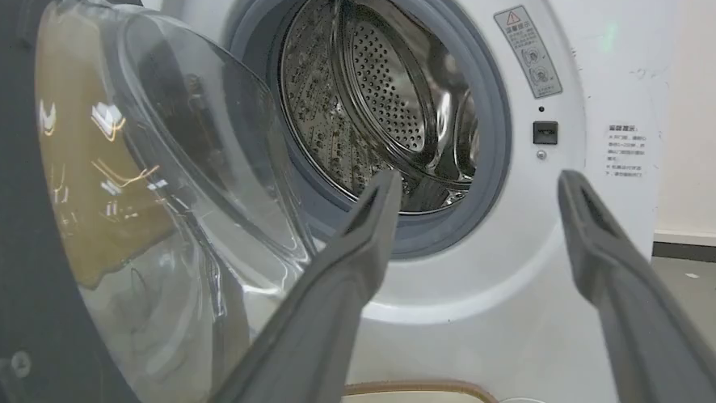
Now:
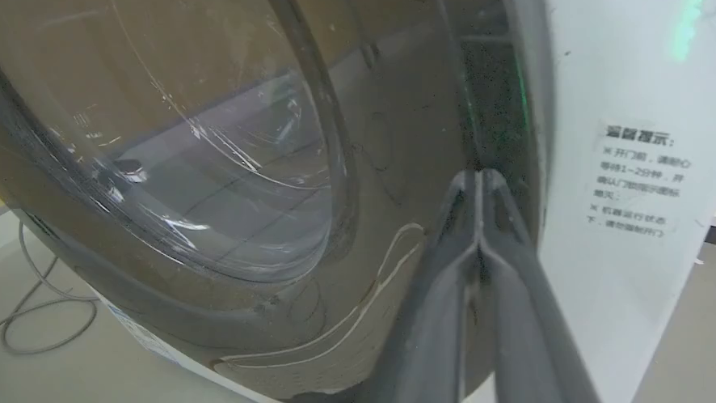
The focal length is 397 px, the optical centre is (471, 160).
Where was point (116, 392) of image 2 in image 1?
out of view
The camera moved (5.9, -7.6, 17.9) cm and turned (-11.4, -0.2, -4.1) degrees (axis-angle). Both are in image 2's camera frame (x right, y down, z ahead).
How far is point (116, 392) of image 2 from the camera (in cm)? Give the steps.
Same point in image 1: out of view, so can't triangulate
Estimated depth ≈ 53.7 cm
